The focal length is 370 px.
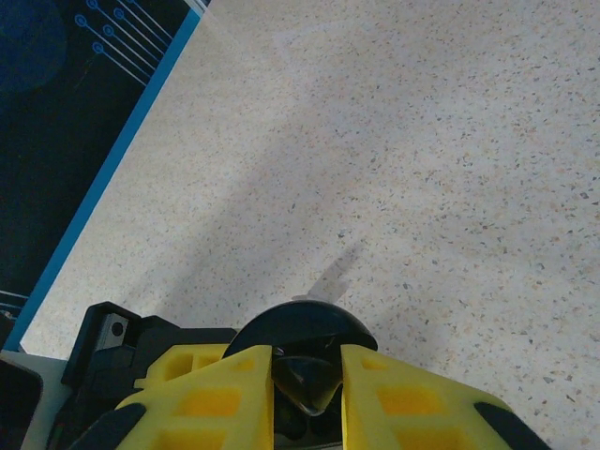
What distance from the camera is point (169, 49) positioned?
714mm

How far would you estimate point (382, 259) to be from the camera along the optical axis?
0.281 m

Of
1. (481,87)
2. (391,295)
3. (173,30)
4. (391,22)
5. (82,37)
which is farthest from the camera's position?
(173,30)

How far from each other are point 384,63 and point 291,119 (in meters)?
0.113

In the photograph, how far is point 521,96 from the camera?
27.3cm

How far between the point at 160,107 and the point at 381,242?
48.1cm

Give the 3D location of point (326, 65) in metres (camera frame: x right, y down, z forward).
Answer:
(0.029, -0.184, 0.412)

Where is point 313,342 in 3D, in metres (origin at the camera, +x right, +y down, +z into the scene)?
(0.003, 0.032, 0.103)

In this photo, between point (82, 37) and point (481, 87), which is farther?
point (82, 37)

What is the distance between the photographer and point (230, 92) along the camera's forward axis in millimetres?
500

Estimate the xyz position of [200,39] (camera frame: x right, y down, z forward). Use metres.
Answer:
(-0.174, -0.325, 0.626)

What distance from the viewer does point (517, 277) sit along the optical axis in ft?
0.745

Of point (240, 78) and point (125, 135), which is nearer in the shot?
point (240, 78)

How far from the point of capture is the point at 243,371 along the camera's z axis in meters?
0.077

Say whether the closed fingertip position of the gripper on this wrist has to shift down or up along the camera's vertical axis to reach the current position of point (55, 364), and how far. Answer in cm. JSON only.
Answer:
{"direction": "down", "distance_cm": 1.9}

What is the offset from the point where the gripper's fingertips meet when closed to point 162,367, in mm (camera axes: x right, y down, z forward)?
(-51, 15, 38)

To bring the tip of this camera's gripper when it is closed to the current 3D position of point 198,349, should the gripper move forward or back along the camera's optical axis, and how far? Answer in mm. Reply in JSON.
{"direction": "forward", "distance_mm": 40}

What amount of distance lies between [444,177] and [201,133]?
1.120 ft

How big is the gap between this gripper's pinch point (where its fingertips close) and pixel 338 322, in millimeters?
16

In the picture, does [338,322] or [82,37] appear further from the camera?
[82,37]

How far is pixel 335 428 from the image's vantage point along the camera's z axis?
106 millimetres

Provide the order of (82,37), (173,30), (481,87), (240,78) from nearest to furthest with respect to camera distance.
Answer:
1. (481,87)
2. (240,78)
3. (82,37)
4. (173,30)

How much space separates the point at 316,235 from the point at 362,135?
0.104 metres

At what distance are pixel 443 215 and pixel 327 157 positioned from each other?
0.429ft

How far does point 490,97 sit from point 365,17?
0.197 metres

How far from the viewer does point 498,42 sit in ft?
0.991

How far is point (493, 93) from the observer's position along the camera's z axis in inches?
11.25
